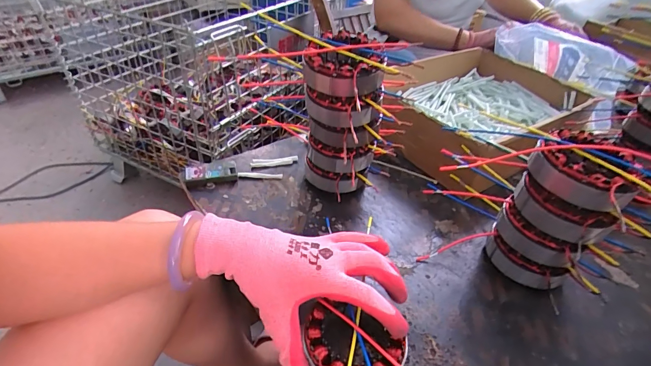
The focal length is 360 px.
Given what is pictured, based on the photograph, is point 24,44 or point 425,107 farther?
point 24,44

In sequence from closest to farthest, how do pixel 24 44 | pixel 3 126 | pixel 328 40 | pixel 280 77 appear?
pixel 328 40 < pixel 280 77 < pixel 3 126 < pixel 24 44

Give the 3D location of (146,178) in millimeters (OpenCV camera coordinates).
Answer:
(-658, -17, 1338)

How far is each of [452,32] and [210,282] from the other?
2.699 ft

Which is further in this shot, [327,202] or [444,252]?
[327,202]

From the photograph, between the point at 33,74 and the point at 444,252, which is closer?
the point at 444,252

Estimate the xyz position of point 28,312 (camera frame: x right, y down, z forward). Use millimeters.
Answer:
(-235, 103, 287)

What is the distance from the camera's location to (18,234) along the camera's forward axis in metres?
0.29

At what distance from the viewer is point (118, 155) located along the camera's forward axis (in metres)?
1.26

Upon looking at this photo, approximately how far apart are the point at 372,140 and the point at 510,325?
0.802 feet

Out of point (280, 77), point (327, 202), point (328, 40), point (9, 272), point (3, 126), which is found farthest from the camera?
point (3, 126)

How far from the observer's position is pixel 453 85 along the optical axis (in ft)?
2.23

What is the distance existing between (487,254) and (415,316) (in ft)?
0.41

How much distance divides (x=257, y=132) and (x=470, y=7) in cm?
71.6

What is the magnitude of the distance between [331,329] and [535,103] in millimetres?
552

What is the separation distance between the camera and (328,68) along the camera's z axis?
0.35m

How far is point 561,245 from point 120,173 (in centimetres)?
140.0

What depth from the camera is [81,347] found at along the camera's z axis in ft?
1.02

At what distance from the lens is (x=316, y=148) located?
0.45 meters

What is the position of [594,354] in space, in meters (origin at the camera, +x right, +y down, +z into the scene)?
(0.254, 0.162, 0.344)

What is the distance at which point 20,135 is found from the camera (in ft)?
5.04

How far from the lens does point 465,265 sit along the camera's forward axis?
0.42m

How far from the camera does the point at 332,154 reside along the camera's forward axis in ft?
1.44
